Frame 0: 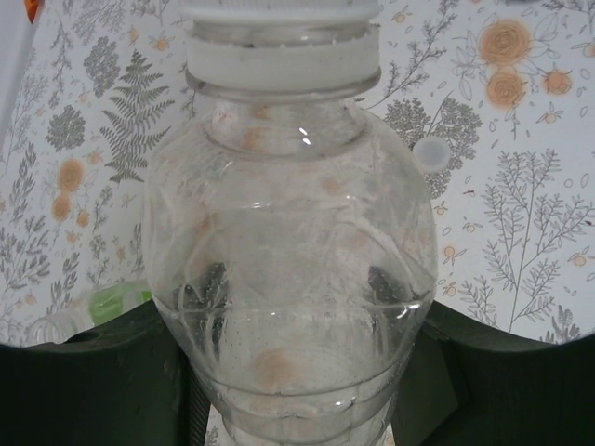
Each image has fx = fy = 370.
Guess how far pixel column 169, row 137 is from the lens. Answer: Approximately 40.4 cm.
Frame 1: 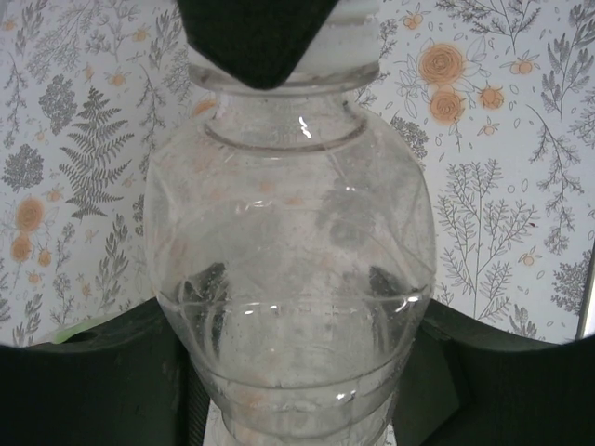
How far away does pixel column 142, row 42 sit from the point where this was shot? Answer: Approximately 42.0 cm.
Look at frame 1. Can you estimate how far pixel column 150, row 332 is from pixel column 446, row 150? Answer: Approximately 31.5 cm.
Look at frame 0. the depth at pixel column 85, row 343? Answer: Approximately 7.0 cm.
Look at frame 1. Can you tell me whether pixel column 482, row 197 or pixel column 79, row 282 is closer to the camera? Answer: Pixel column 482, row 197.
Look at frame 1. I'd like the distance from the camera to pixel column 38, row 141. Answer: Approximately 44.1 cm.
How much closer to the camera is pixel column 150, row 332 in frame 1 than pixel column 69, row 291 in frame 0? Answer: 35.3 cm.
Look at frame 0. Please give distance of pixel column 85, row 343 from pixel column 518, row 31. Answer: Approximately 38.3 cm.
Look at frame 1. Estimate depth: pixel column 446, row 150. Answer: Approximately 32.9 cm.
